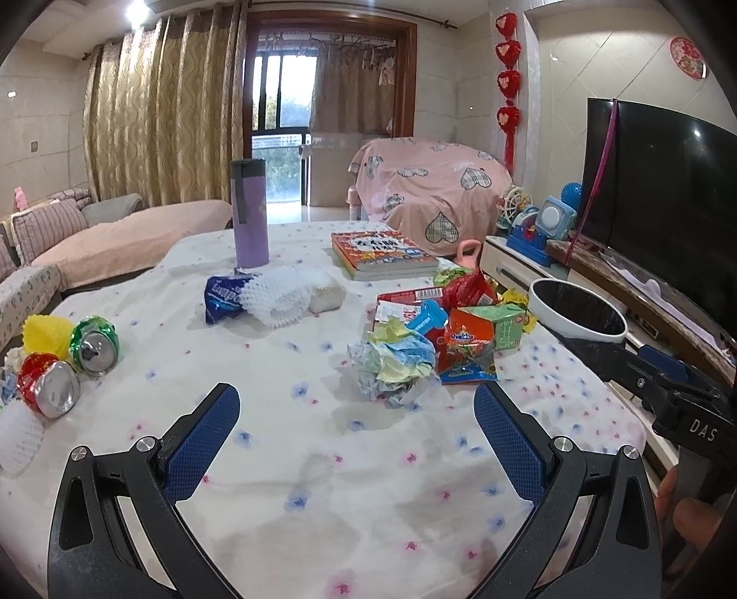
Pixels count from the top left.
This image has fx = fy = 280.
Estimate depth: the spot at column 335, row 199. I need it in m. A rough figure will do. Close to 3.57 m.
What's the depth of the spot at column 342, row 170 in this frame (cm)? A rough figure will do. It's about 339 cm away.
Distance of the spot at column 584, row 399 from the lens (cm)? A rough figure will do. The spot at column 584, row 399 sits about 23 cm away.
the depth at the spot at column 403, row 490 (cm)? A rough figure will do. Roughly 17 cm.
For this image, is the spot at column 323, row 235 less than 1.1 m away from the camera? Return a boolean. true
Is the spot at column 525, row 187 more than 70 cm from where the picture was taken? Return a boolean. true
